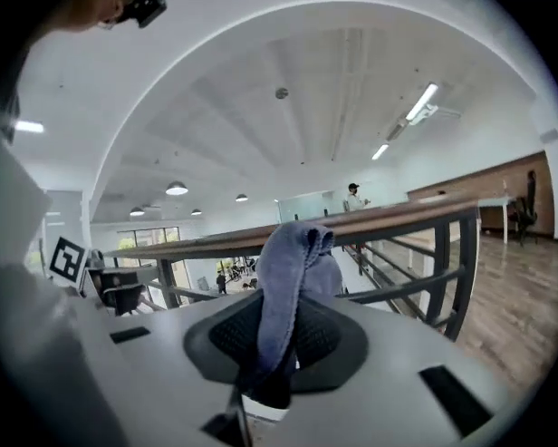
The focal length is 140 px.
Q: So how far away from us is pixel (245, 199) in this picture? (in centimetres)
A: 570.0 centimetres
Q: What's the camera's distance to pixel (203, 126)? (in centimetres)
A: 280.6 centimetres
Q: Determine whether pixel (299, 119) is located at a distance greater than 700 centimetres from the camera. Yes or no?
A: No
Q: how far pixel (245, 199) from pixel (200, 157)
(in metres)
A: 2.398 metres
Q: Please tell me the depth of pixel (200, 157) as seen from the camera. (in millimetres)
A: 4039 millimetres
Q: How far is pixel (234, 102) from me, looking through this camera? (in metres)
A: 2.367 metres
